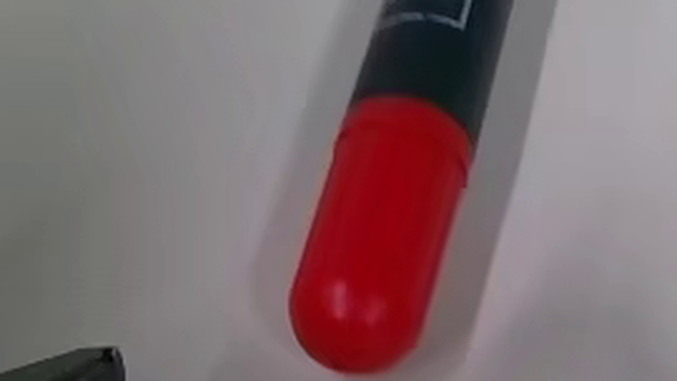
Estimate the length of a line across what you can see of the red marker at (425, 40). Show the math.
Physical span ≈ 1.6 cm
Endpoints: (376, 26), (496, 62)
Span in pixels = √((496 − 376)² + (62 − 26)²) = 125 px
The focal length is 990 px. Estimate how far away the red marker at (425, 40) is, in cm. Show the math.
Distance from the camera = focal length × physical span / span in pixels = 990 × 1.6 / 125 = 12.7 cm
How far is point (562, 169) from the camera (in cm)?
14.0
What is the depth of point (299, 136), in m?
0.140
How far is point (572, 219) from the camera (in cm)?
13.6
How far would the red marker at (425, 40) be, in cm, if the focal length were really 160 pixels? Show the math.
Distance from the camera = focal length × physical span / span in pixels = 160 × 1.6 / 125 = 2.0 cm
